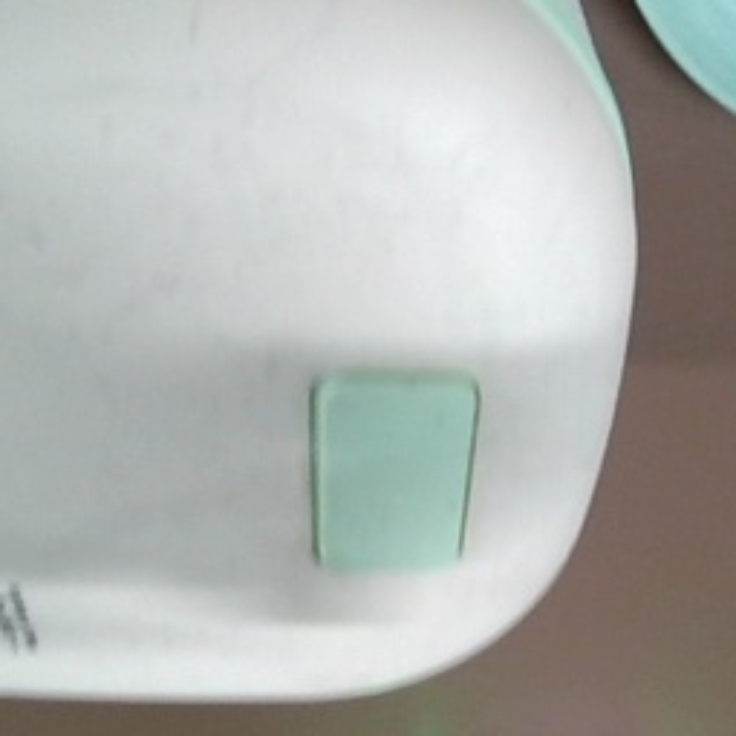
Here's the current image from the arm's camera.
farther from viewpoint the pale green button vs the cooker - the pale green button
